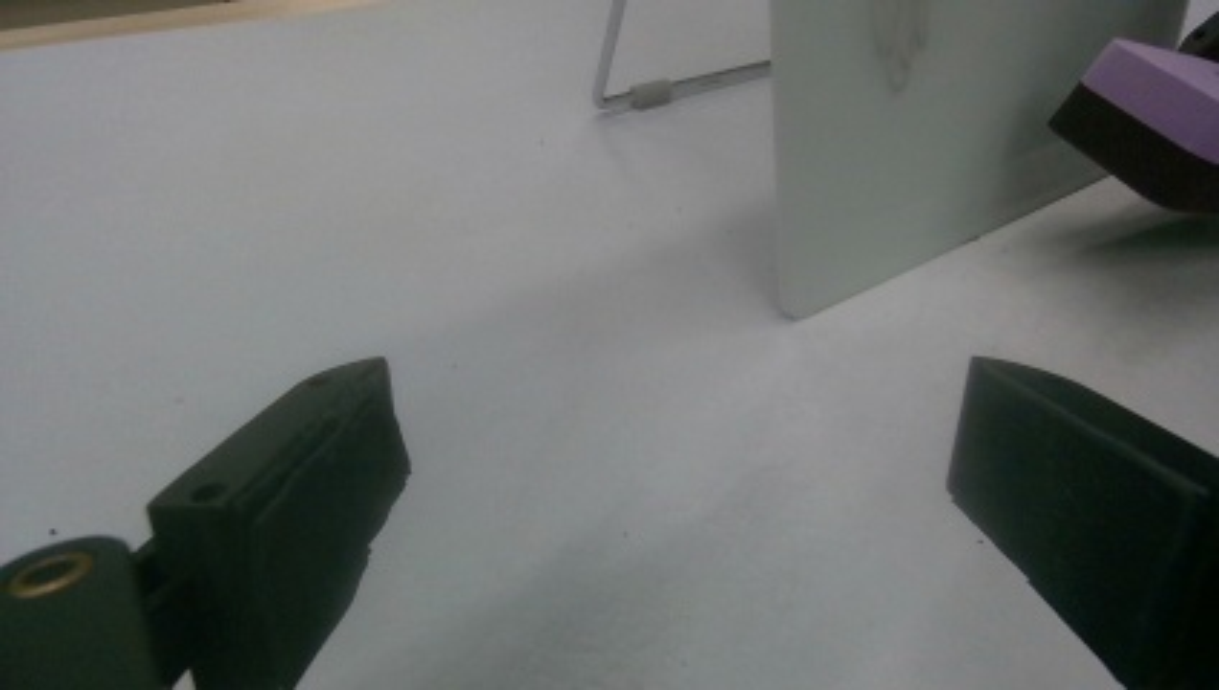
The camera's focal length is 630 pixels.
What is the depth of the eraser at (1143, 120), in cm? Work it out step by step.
Actual size ≈ 3.9 cm
Edge pixels: (1130, 186), (1158, 48)
Size in pixels = sqrt((1158 - 1130)^2 + (186 - 48)^2) = 141 px
Depth = focal length * actual size / size in pixels = 630 * 3.9 / 141 = 17.4 cm
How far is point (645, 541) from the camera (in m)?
0.143
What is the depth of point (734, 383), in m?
0.177
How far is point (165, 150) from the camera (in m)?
0.250
